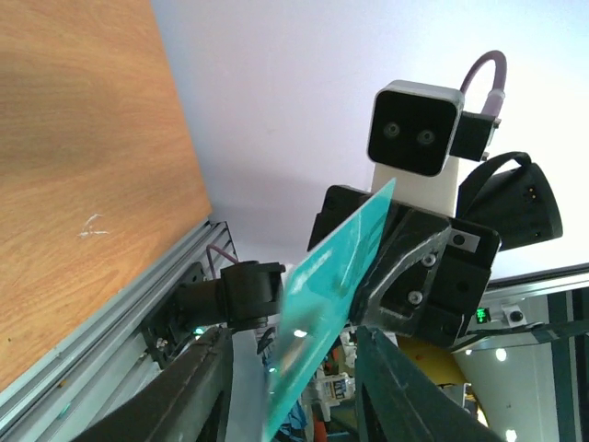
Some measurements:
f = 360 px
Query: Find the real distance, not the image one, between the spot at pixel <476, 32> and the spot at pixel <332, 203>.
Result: ~61.8 cm
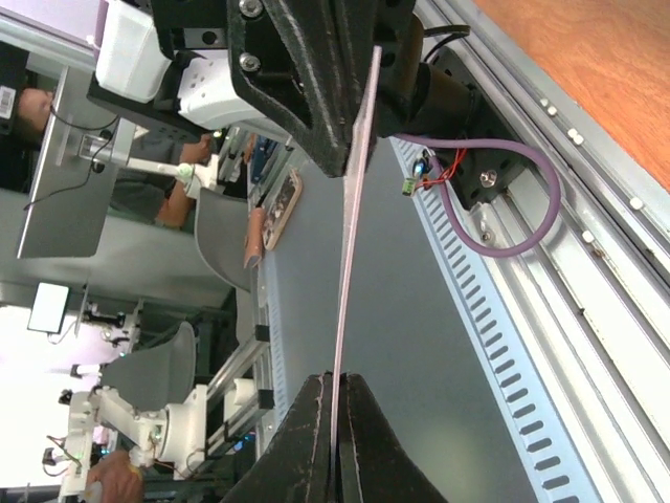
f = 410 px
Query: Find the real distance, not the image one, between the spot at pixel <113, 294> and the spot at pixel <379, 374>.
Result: ~348.6 cm
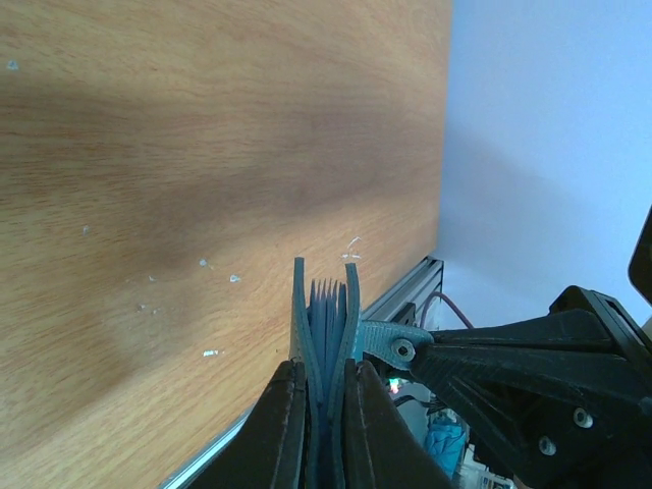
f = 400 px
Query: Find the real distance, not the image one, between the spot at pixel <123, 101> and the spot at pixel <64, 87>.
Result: ~2.4 cm
